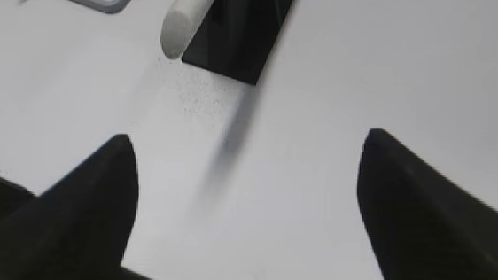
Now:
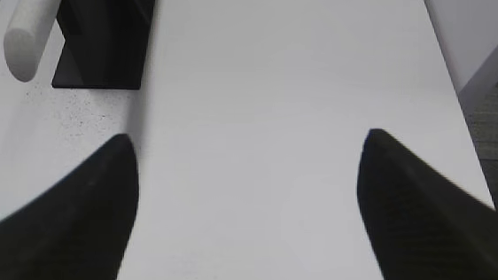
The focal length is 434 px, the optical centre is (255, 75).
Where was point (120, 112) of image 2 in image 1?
[232, 101]
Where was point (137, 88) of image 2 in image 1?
[254, 83]
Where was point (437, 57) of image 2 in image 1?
out of view
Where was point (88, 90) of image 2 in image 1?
[209, 73]
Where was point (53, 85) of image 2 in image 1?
[182, 59]
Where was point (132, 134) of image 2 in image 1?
[237, 125]
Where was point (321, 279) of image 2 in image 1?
out of view
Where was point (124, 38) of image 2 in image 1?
[254, 33]
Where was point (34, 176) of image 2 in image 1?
[146, 136]
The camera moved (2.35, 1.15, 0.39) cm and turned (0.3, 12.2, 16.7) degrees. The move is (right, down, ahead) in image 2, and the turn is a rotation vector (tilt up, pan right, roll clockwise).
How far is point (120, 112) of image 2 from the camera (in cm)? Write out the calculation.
Same point in image 1: (232, 101)
Lens distortion: small
Corrected for the turn = (232, 101) rotated by (-0.3, -12.2, -16.7) degrees = (147, 124)
Shift in x = 147 - 120 = 27 px
Pixels from centre = 147 - 255 = -108 px
Depth = (focal length × move right - pixels from centre × move ahead) / shift = (434 × 2.35 - (-108) × 0.39) / 27 = (1019.9 - (-42.12)) / 27 = 1062.02 / 27 = 39.3 cm
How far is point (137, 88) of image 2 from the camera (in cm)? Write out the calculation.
Same point in image 1: (254, 83)
Lens distortion: small
Corrected for the turn = (254, 83) rotated by (-0.3, -12.2, -16.7) degrees = (164, 99)
Shift in x = 164 - 137 = 27 px
Pixels from centre = 164 - 255 = -91 px
Depth = (focal length × move right - pixels from centre × move ahead) / shift = (434 × 2.35 - (-91) × 0.39) / 27 = (1019.9 - (-35.49)) / 27 = 1055.39 / 27 = 39.1 cm
